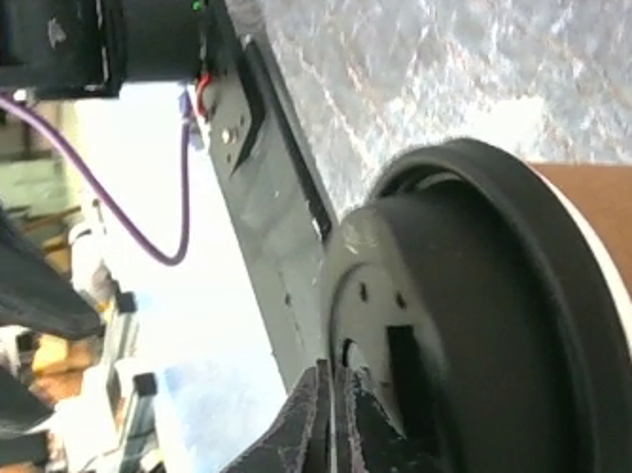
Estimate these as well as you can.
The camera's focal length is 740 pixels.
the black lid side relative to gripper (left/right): Right.
